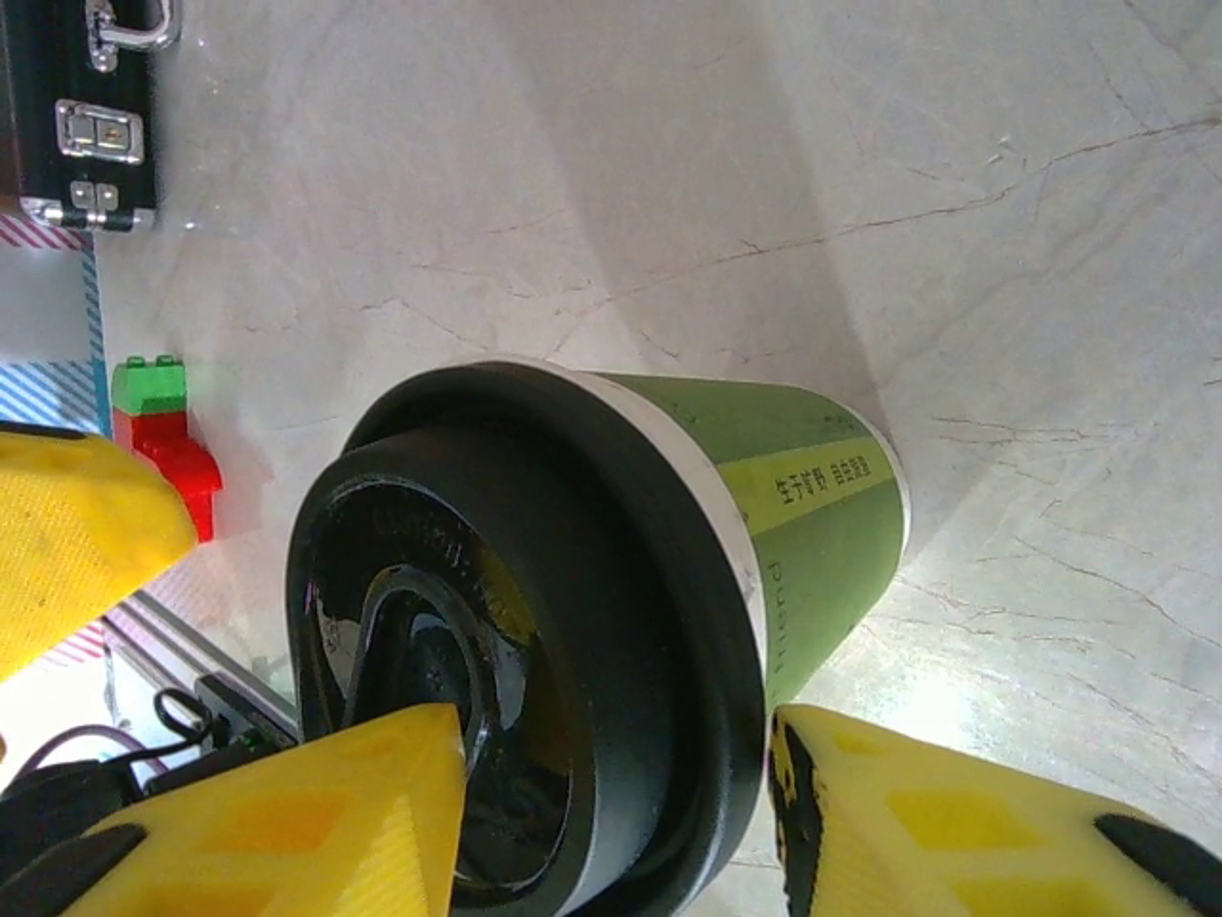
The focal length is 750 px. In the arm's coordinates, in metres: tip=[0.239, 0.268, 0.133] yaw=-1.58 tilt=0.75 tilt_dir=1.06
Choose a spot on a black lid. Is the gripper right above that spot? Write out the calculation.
Black lid: at (575, 554)
Where the gripper would land: (614, 744)
Error right in the picture ≈ -0.002 m
Error up in the picture ≈ 0.024 m
Picture right, in the arm's axes = (cos(yaw), sin(yaw)) = (cos(-1.58), sin(-1.58)) = (-0.009, -1.000)
Picture up, in the arm's axes = (-sin(yaw), cos(yaw)) = (1.000, -0.009)
Move = error right × picture right + error up × picture up = -0.002 × (-0.009, -1.000) + 0.024 × (1.000, -0.009) = (0.024, 0.002) m
Target = tip + move = (0.239, 0.268) + (0.024, 0.002) = (0.263, 0.270) m
Length of the move = √(0.024² + 0.002²) = 0.024 m
Lined up (within 0.02 m)? 0.024 ≥ 0.02, so no
